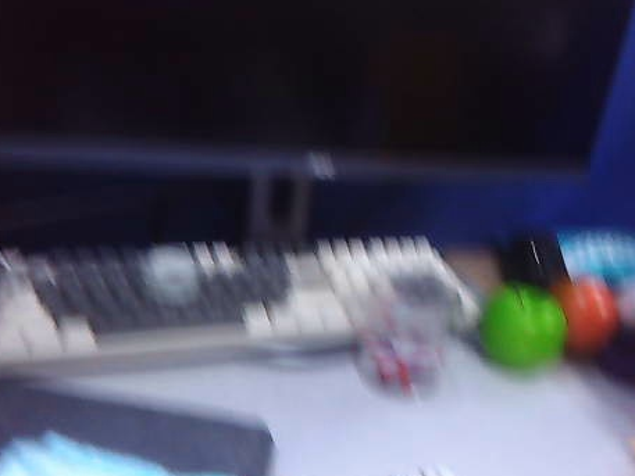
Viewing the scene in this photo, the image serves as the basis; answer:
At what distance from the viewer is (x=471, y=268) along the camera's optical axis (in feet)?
2.55

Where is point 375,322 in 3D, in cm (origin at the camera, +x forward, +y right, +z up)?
(53.4, 5.0, -7.2)

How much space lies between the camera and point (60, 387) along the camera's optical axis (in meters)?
0.46

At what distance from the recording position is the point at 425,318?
51.6 cm

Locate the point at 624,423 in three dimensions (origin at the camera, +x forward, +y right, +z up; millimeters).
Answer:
(525, 262, -159)

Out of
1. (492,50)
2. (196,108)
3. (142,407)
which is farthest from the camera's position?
(492,50)

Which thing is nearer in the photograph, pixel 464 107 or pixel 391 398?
pixel 391 398

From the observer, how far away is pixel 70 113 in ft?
1.59

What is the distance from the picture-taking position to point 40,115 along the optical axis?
1.576ft

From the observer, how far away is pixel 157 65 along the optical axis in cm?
49.2

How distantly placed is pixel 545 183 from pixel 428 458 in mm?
474

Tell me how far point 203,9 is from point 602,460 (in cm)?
46.1

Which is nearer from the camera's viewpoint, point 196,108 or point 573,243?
point 196,108

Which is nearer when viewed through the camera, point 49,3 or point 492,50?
point 49,3

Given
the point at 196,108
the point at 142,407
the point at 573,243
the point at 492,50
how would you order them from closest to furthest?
the point at 142,407 → the point at 196,108 → the point at 492,50 → the point at 573,243

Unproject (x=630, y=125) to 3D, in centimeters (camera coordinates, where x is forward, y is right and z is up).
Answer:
(81.3, 41.3, 14.9)

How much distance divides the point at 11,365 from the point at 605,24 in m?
0.61

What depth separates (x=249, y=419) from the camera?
0.49 metres

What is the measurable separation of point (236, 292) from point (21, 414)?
211mm

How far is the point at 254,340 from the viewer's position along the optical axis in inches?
21.84

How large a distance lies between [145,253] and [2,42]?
0.28 metres

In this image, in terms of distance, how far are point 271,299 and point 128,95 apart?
0.712 ft

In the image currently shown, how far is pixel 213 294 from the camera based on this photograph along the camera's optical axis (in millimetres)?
583
